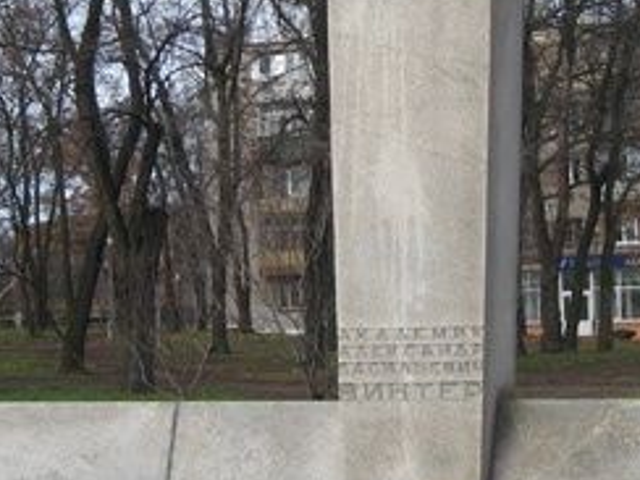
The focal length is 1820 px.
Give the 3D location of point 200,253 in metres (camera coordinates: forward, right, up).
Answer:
(21.66, -1.41, -0.15)

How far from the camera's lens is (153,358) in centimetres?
1936

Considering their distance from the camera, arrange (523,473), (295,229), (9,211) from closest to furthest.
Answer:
(523,473)
(295,229)
(9,211)

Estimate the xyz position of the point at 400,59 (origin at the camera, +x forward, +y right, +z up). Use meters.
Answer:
(6.90, 0.30, 0.69)

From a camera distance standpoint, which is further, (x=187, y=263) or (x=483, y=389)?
(x=187, y=263)

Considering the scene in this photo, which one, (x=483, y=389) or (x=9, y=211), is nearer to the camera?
(x=483, y=389)

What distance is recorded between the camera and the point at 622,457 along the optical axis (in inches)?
257

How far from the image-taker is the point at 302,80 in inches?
1381

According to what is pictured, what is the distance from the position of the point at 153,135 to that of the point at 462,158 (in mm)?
26036

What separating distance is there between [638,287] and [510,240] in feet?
221

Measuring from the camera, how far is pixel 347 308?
6.99 m

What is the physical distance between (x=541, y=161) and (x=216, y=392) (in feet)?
44.9

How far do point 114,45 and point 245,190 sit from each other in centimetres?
401

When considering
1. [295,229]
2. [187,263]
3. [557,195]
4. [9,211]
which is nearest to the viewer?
[187,263]

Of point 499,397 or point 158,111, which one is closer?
point 499,397

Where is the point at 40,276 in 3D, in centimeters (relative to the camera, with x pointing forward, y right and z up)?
(5355, -811, -105)

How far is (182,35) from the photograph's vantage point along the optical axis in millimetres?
35385

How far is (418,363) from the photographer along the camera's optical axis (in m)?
6.85

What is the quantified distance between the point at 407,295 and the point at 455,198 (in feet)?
1.35

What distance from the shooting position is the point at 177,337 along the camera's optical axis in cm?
2215

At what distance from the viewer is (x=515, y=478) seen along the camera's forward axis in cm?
672

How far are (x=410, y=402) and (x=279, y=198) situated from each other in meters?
30.1

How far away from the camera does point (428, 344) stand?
6839 mm
